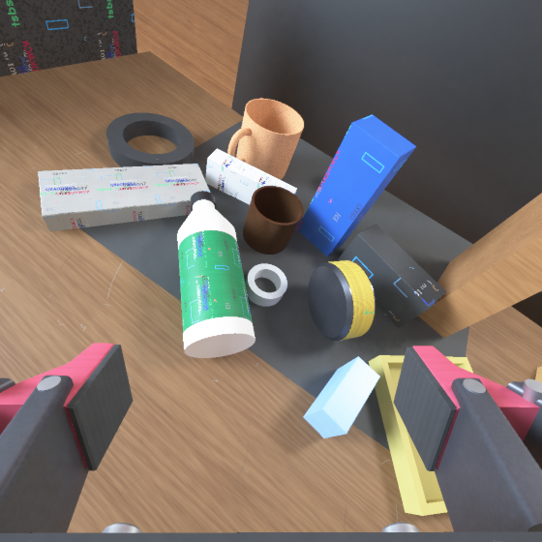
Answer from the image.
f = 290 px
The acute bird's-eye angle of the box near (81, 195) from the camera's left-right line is 24°.
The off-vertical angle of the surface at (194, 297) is 46°.
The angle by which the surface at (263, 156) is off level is 89°.
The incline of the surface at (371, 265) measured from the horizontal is 90°.
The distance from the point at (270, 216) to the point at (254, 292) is 134 mm.
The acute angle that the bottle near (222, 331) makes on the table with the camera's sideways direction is 78°.
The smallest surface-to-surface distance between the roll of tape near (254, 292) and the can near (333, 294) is 25 mm.
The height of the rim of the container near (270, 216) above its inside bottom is 55 mm.
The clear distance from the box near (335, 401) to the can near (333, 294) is 21 mm.
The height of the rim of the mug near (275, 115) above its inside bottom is 81 mm.
